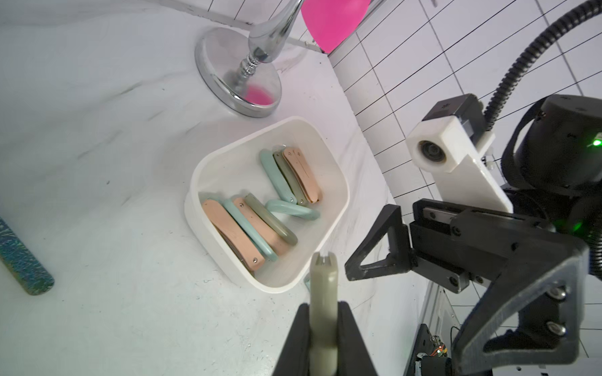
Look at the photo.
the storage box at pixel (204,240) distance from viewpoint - 23 centimeters.
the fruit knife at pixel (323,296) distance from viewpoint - 7 centimeters.
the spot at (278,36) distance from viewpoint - 32 centimeters.
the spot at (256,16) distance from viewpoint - 49 centimeters.
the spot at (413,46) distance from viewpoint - 58 centimeters.
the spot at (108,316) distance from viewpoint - 20 centimeters.
